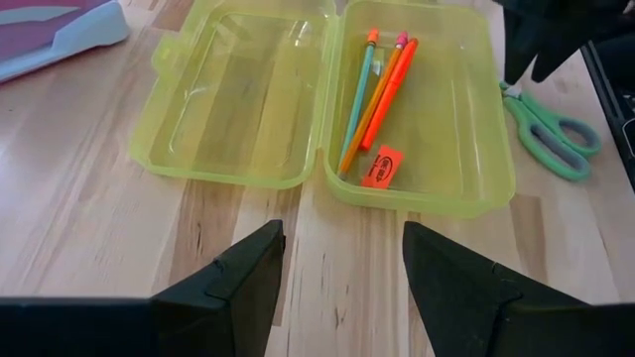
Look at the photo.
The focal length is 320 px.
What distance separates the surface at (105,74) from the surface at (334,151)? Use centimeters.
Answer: 21.3 centimeters
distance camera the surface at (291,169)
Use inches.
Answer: 10.4 inches
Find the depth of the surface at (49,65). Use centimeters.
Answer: 27.6 centimeters
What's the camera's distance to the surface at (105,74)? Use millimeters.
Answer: 281 millimeters
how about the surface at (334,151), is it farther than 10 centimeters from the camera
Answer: yes
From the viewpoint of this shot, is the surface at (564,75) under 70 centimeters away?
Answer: yes
